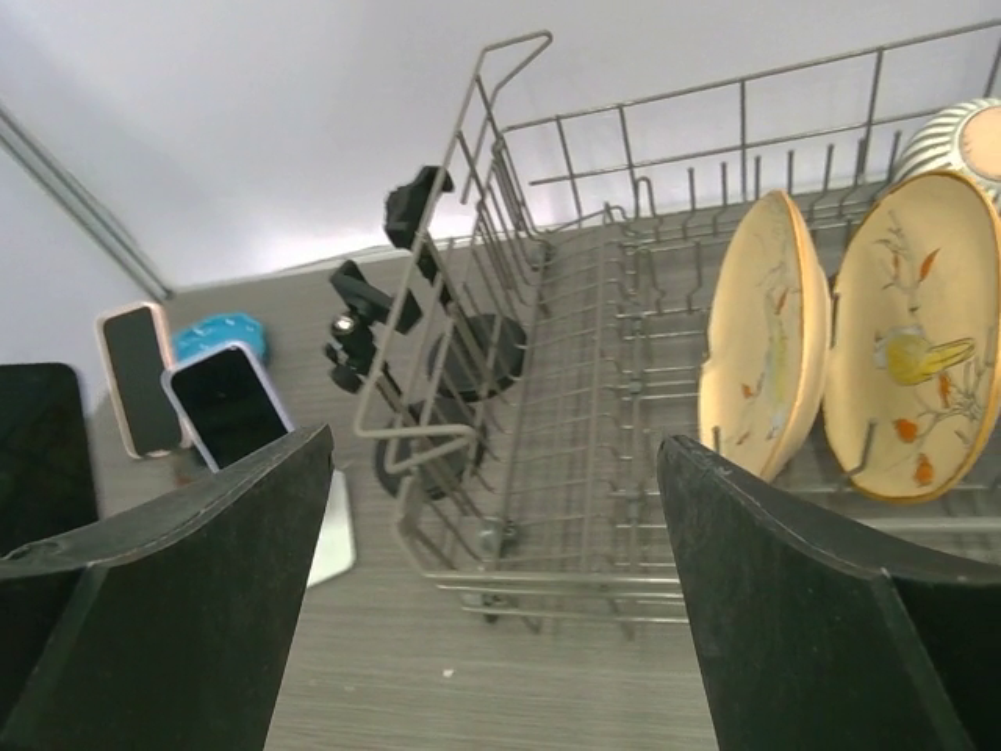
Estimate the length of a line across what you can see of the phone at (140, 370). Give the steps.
Actual size ≈ 14.9 cm
Edge pixels: (128, 306), (158, 455)
Apparent size = sqrt((158 - 128)^2 + (455 - 306)^2) = 152 px
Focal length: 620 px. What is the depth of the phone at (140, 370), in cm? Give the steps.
Distance = focal length * actual size / apparent size = 620 * 14.9 / 152 = 60.8 cm
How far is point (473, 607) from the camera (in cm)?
44.8
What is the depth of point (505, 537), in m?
0.48
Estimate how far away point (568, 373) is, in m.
0.59
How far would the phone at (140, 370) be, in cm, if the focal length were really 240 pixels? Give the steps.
Distance = focal length * actual size / apparent size = 240 * 14.9 / 152 = 23.5 cm
